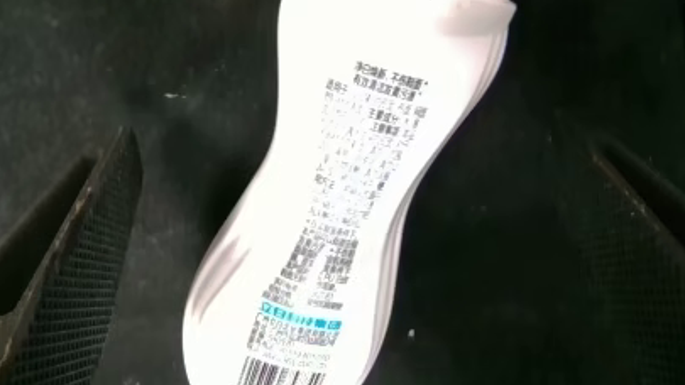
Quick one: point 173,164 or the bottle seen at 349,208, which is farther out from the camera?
point 173,164
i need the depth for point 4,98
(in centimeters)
13.0 centimeters
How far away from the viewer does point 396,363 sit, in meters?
0.169 meters
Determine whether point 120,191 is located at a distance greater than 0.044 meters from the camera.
yes
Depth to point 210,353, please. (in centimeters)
12.7 centimeters
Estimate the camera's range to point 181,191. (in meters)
0.143 meters
